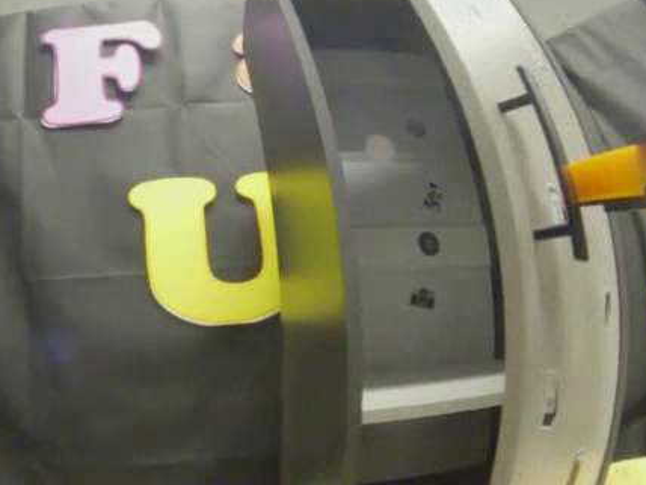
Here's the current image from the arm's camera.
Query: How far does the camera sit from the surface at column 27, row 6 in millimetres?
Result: ~2187 millimeters.
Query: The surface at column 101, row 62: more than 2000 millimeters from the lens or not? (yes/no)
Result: No.
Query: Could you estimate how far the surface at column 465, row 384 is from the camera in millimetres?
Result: ~555 millimeters.
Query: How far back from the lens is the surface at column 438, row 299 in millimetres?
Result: ~829 millimeters.
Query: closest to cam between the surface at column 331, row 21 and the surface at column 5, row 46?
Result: The surface at column 331, row 21.
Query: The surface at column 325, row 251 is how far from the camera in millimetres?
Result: ~542 millimeters.
